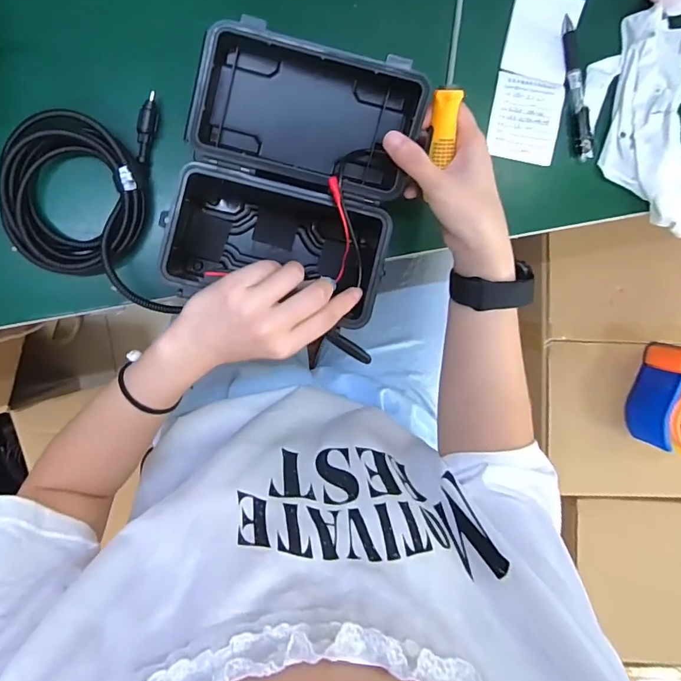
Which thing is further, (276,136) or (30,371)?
(30,371)

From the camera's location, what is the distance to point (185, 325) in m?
0.340

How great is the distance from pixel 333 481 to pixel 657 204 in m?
0.406

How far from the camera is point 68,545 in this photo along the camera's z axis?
0.327 metres

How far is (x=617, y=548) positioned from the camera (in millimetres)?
882

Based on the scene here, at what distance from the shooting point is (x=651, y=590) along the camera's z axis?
0.867 m

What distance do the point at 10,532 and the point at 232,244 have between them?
27.6 cm

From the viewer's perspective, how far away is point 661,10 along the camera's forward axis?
426 mm

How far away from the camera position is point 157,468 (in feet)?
1.601

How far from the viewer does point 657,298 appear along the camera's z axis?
2.257 feet

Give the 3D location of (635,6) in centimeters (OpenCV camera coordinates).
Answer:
(29.0, -33.7, 44.0)

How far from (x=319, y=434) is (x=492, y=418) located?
0.508 feet

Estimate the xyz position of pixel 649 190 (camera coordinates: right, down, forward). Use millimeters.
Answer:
(293, -151, 460)

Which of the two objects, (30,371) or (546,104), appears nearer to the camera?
(546,104)

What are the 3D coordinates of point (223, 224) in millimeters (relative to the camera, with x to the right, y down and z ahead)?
(-115, -113, 405)

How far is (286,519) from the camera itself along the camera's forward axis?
1.039ft

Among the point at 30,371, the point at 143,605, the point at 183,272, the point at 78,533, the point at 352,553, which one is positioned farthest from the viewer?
the point at 30,371

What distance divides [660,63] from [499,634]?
1.648 ft

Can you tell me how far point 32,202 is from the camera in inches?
14.08

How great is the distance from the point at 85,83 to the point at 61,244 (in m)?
0.186

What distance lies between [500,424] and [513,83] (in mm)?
327

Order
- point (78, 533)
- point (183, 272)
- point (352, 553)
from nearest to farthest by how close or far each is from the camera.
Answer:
point (352, 553), point (78, 533), point (183, 272)

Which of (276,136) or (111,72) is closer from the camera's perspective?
(276,136)
